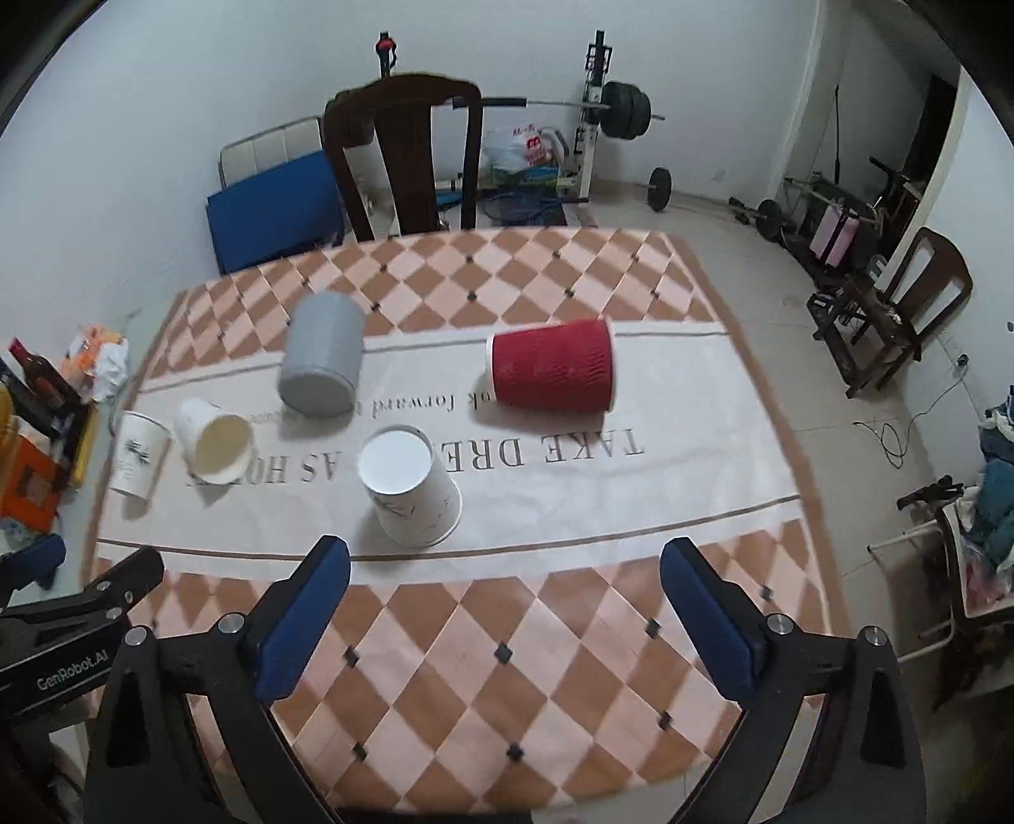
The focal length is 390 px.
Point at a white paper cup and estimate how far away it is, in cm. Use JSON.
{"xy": [413, 493], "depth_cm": 24.2}
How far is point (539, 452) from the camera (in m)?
0.349
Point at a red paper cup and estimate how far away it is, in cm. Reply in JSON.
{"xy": [551, 367], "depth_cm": 32.0}
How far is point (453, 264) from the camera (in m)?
0.491
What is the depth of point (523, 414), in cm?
36.9
